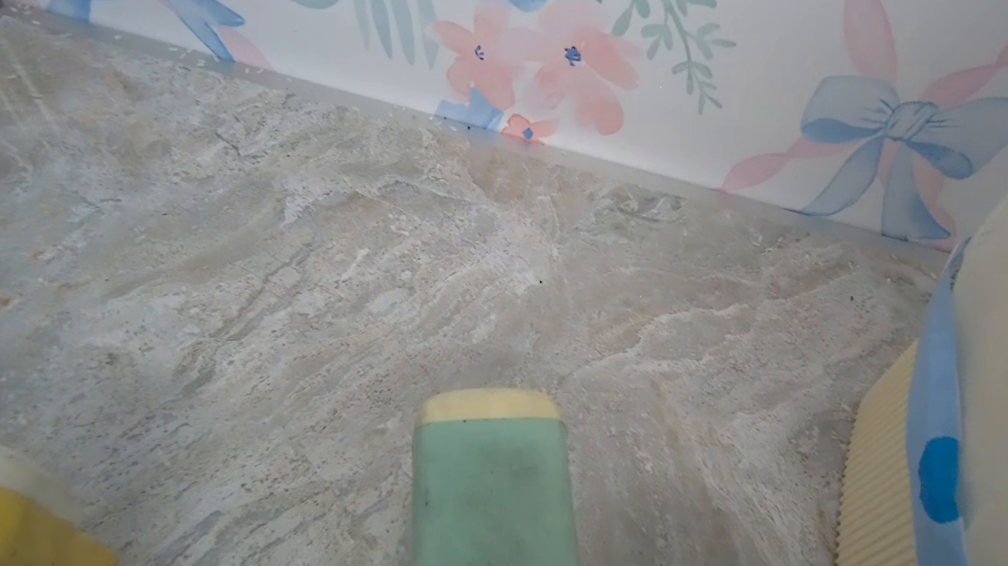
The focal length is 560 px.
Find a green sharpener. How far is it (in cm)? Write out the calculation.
Location: (492, 513)
Edge pixels: (412, 557), (578, 561)
Apparent span = sqrt((578 - 412)^2 + (561 - 557)^2) = 166 px
Physical span ≈ 5.1 cm
Distance from the camera = focal length * physical span / apparent span = 560 * 5.1 / 166 = 17.2 cm
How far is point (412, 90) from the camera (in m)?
0.427
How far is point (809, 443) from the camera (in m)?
0.307
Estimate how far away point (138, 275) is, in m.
0.291
